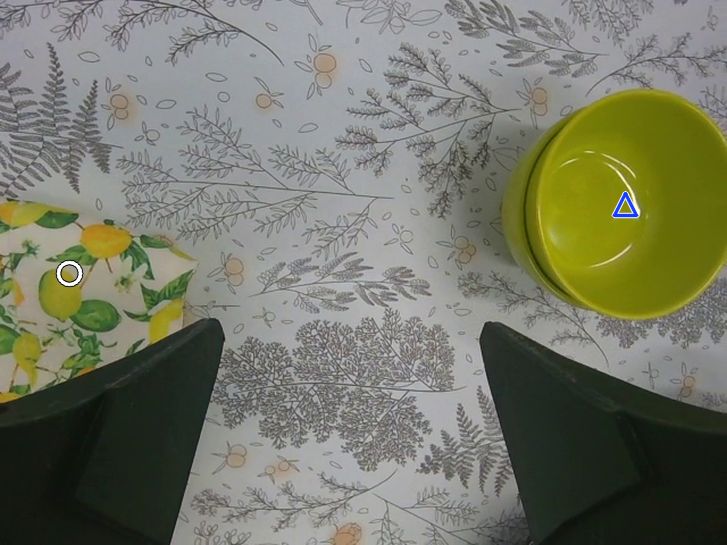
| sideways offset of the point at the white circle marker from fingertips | 13.9 centimeters left |
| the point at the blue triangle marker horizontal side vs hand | Right |
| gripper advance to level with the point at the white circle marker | 5.7 centimeters |
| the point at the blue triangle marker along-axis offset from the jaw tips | 12.0 centimeters |
